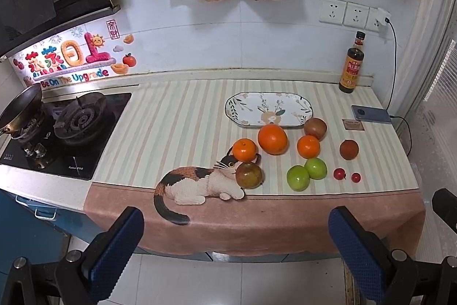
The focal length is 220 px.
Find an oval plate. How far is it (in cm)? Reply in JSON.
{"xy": [247, 109], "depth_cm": 72.8}
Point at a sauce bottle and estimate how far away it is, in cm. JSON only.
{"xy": [354, 59], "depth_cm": 67.6}
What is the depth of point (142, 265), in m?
1.097
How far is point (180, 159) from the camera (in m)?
0.616
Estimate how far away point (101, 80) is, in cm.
85.2
